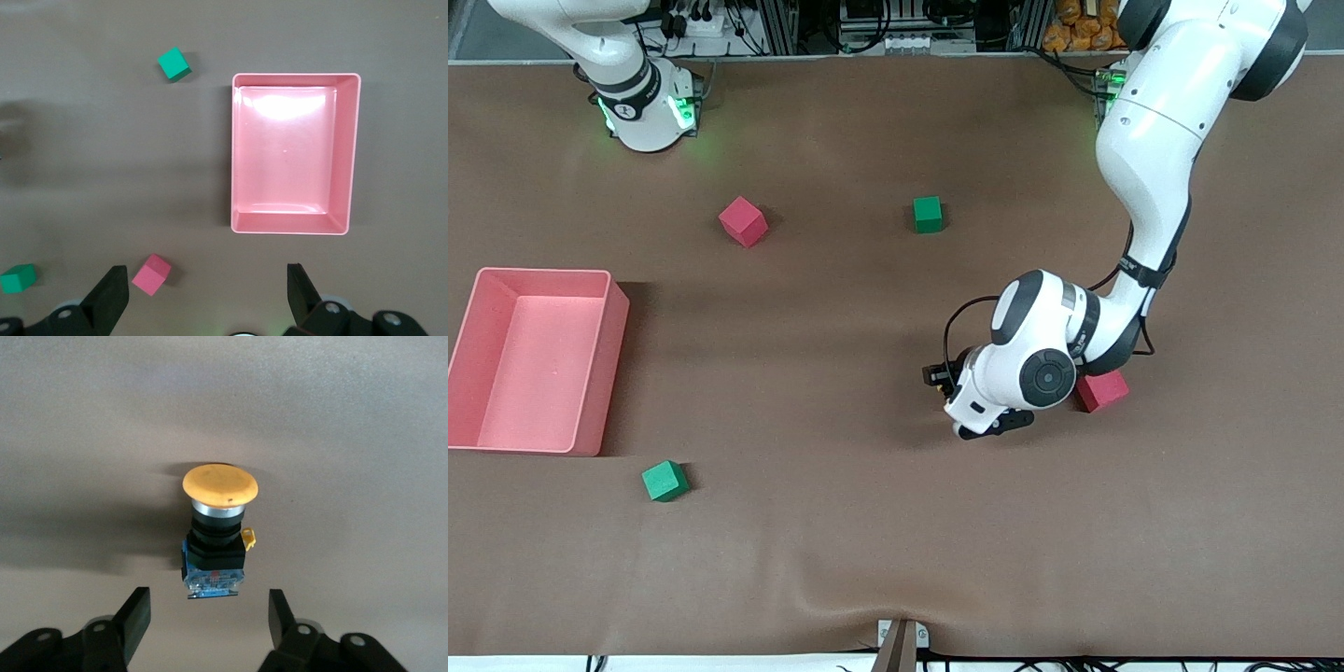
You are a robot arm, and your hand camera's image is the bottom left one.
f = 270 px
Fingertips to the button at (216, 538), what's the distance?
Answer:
About 5.1 centimeters straight-line.
